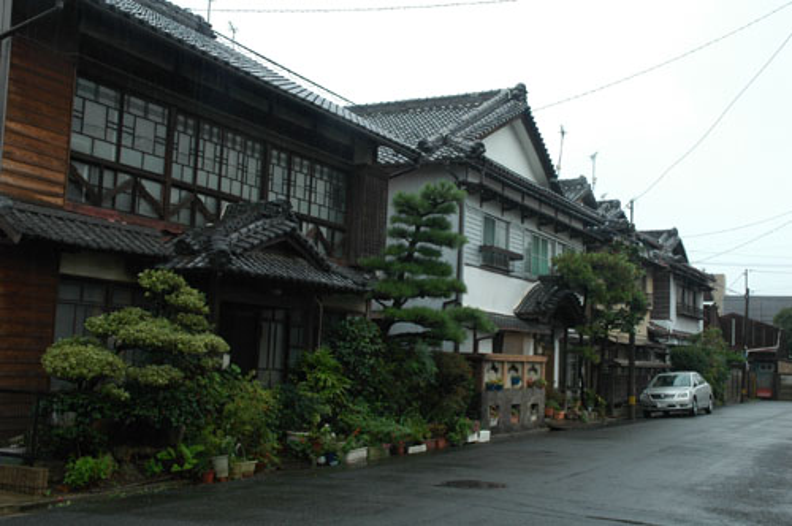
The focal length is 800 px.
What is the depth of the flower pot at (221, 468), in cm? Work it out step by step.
Endpoints: (221, 455), (221, 479)
Actual size ≈ 37.7 cm
Apparent size = 479 - 455 = 24 px
Depth = focal length * actual size / apparent size = 800 * 37.7 / 24 = 1256.7 cm
